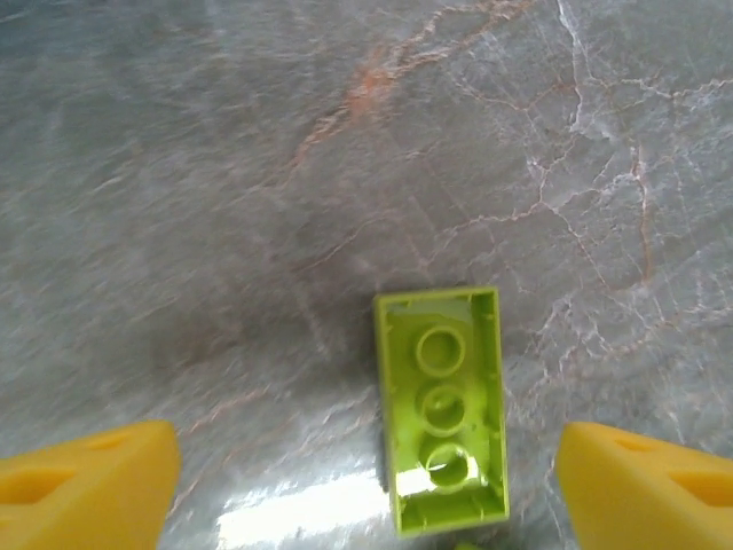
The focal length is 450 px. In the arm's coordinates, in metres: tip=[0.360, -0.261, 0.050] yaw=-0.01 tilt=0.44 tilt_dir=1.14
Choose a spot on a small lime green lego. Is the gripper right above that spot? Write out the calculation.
Small lime green lego: at (439, 352)
Where the gripper would land: (344, 392)
Gap right in the image ≈ 0.025 m
Gap up in the image ≈ 0.013 m
Image right, in the arm's axes = (cos(yaw), sin(yaw)) = (cos(-0.01), sin(-0.01)) = (1.000, -0.010)
Image up, in the arm's axes = (-sin(yaw), cos(yaw)) = (0.010, 1.000)
Move = gap right × image right + gap up × image up = 0.025 × (1.000, -0.010) + 0.013 × (0.010, 1.000) = (0.025, 0.013) m
Goal = tip + move = (0.360, -0.261) + (0.025, 0.013) = (0.385, -0.248) m
Length of the move = √(0.025² + 0.013²) = 0.028 m
Lined up (within 0.02 m)? 0.028 ≥ 0.02, so no
